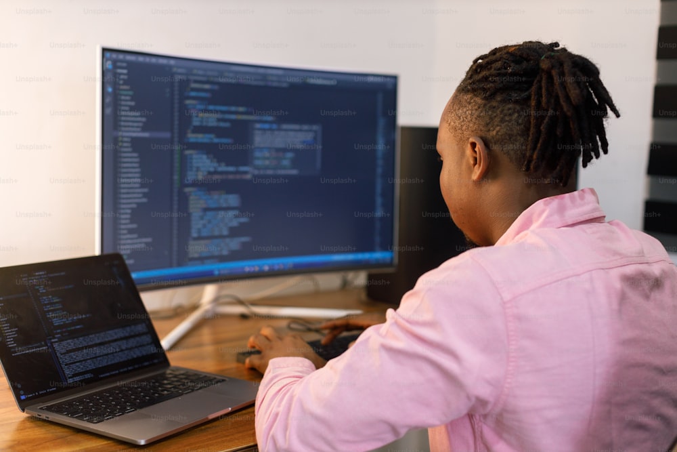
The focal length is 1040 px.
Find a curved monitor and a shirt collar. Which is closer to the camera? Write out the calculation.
Curved monitor: at (244, 168), depth: about 182.9 cm
Shirt collar: at (556, 213), depth: about 133.0 cm
Depths: 133.0 < 182.9
Answer: shirt collar
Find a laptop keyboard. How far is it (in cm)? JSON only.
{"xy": [133, 396], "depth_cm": 146.7}
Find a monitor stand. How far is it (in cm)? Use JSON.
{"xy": [239, 310], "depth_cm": 196.0}
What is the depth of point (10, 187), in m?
1.770
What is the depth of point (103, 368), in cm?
151.2
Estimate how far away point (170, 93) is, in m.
1.732
